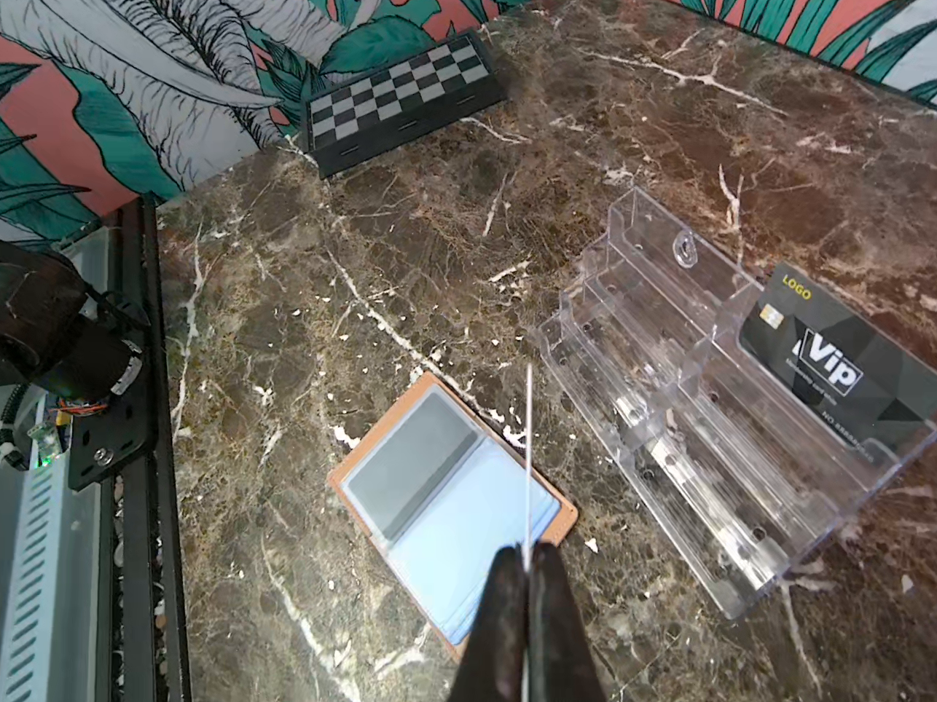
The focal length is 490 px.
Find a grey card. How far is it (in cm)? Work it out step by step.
Location: (849, 373)
Endpoints: (810, 408), (872, 325)
Size in the image = sqrt((872 - 810)^2 + (408 - 325)^2) = 104 px
Real size ≈ 5.0 cm
Depth = focal length * real size / size in the image = 490 * 5.0 / 104 = 23.6 cm
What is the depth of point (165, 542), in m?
0.369
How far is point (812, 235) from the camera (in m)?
0.391
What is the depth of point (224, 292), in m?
0.520
